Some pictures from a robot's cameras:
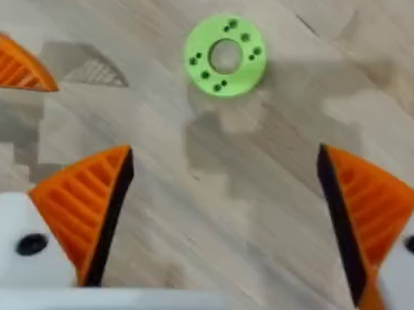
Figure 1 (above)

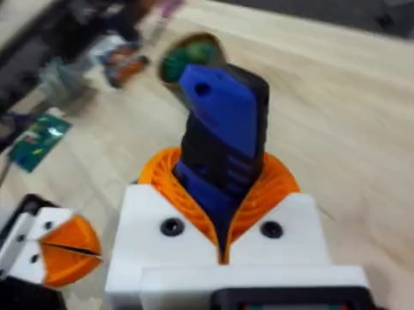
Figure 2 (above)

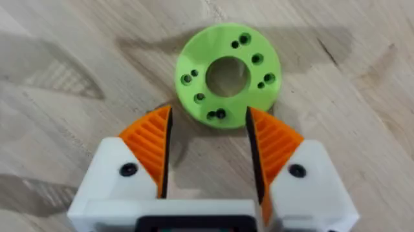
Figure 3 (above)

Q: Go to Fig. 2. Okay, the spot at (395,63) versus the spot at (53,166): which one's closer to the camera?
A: The spot at (395,63).
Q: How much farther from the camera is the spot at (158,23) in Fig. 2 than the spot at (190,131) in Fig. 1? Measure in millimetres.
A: 703 mm.
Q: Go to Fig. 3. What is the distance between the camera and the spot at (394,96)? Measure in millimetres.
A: 219 mm.
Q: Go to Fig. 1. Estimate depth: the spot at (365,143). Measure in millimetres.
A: 450 mm.
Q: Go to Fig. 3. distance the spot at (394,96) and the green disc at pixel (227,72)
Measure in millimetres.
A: 156 mm.
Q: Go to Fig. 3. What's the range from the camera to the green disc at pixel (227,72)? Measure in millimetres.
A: 212 mm.
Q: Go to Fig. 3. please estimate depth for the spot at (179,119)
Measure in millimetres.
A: 224 mm.
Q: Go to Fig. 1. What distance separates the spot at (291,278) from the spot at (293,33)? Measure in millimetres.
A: 288 mm.
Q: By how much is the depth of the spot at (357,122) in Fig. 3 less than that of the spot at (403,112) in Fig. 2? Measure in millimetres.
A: 261 mm.
